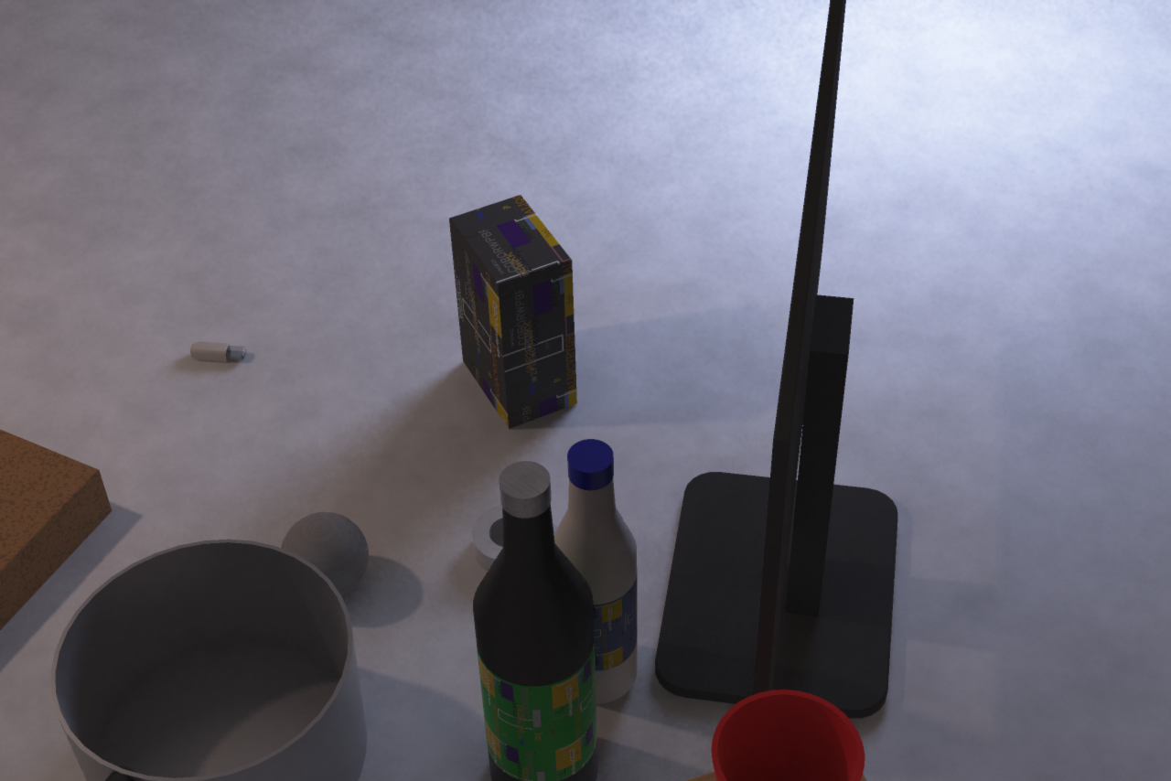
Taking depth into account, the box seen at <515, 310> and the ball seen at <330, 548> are 0.8 ft apart.
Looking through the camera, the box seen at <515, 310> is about 4.6 ft away.
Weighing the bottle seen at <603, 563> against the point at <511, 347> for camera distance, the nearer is the bottle seen at <603, 563>.
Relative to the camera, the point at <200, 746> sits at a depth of 4.1 ft.
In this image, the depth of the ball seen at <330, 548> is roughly 4.3 ft.
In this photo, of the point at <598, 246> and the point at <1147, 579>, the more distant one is the point at <598, 246>.
